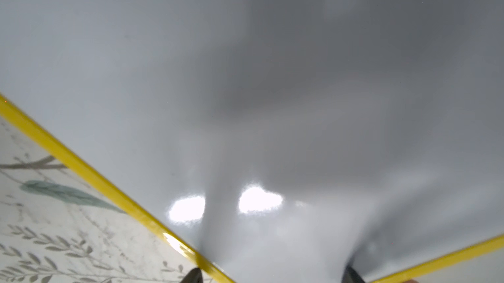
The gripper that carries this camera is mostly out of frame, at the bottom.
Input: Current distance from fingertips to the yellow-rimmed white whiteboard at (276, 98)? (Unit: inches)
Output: 2.9 inches.
